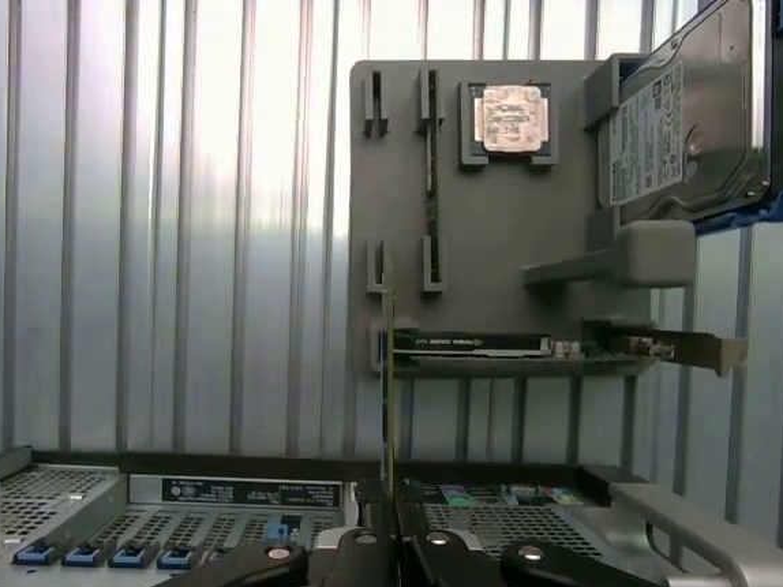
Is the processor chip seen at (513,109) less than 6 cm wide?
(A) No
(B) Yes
B
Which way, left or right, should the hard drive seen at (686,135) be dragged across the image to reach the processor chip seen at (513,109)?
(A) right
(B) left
B
